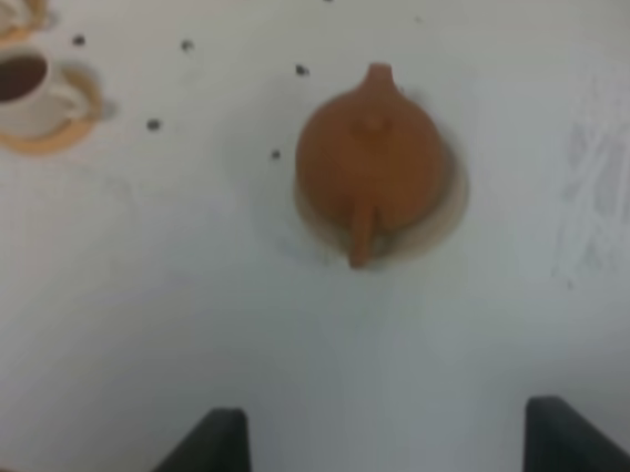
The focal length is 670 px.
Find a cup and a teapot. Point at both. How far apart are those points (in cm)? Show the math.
Cup: at (28, 89), depth ≈ 42.0 cm
Teapot: at (372, 160), depth ≈ 36.2 cm
Difference in the image plane ≈ 21.8 cm
Depth difference = 42.0 − 36.2 = 5.8 cm
Total distance = √(difference in the image plane² + depth difference²) = √(21.8² + 5.8²) = 22.6 cm
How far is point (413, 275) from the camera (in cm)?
40.3
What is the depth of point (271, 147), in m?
0.446
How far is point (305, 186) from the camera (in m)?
0.374
